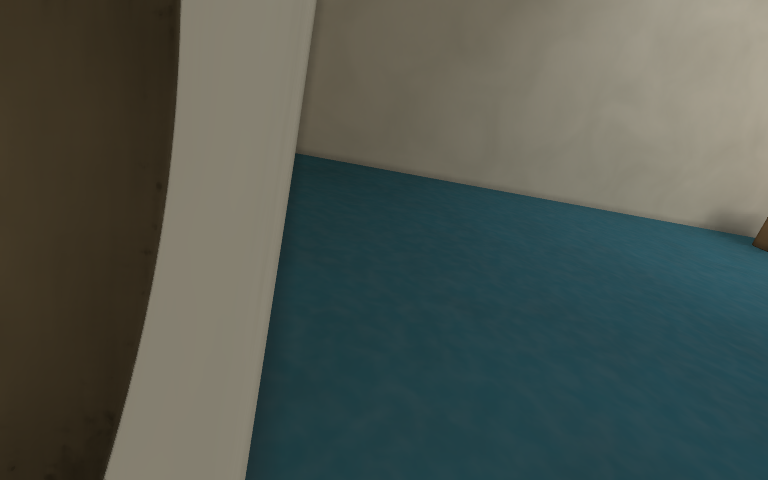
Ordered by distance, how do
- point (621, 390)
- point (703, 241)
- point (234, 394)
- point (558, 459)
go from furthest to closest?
point (703, 241) → point (621, 390) → point (558, 459) → point (234, 394)

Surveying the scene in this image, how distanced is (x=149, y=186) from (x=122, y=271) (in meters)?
0.056

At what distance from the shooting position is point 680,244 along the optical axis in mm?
2059

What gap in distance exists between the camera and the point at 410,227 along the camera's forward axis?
1.361 m

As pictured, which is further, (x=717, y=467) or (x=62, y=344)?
(x=717, y=467)

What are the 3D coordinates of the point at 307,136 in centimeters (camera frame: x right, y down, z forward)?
(-38.4, -51.9, 204.5)

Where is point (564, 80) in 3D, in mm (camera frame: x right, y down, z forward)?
(954, -843, 2153)

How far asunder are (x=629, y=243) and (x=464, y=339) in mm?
1422

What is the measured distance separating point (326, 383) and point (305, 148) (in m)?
1.645

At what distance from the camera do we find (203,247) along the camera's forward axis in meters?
0.027

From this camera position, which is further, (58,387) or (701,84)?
(701,84)

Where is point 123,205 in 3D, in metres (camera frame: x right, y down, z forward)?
(-0.139, -0.018, 0.218)

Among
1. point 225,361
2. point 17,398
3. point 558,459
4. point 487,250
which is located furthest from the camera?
point 487,250

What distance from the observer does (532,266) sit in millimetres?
1268

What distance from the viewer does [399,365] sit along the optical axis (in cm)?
67.5

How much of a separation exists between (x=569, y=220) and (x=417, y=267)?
126.5 cm

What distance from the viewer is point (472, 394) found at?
25.51 inches

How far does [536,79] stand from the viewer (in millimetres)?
2126

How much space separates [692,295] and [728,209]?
1848 mm

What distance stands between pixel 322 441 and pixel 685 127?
109.42 inches

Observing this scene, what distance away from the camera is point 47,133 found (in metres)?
0.143

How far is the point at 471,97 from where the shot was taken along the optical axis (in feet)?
6.911

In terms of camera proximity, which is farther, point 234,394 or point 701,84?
point 701,84
